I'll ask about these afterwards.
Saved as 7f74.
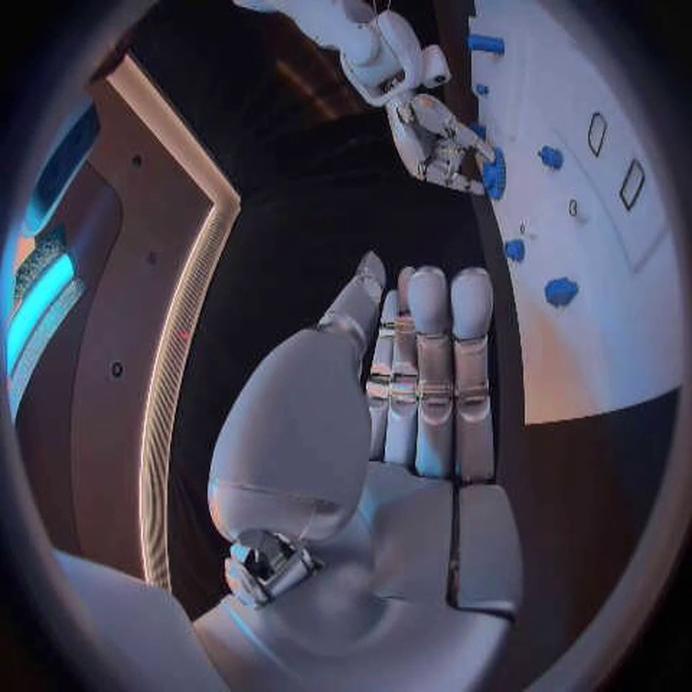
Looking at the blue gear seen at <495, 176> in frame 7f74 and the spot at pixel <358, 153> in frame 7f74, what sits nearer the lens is the blue gear seen at <495, 176> in frame 7f74.
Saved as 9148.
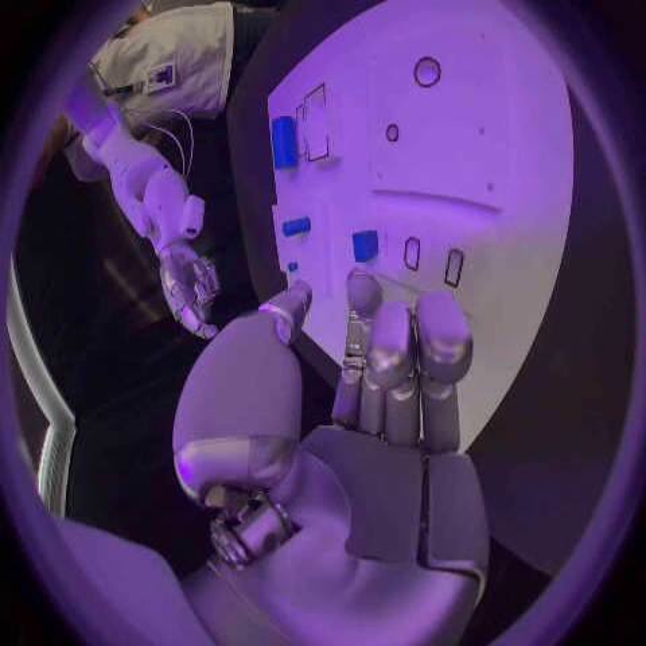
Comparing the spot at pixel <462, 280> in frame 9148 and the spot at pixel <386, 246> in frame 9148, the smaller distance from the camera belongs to the spot at pixel <462, 280> in frame 9148.
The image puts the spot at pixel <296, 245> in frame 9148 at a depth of 261 millimetres.
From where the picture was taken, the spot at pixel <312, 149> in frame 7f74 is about 833 millimetres away.
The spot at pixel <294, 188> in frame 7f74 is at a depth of 959 millimetres.
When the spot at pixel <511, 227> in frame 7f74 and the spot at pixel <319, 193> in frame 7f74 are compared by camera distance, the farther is the spot at pixel <319, 193> in frame 7f74.
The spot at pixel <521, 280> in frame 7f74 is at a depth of 164 millimetres.
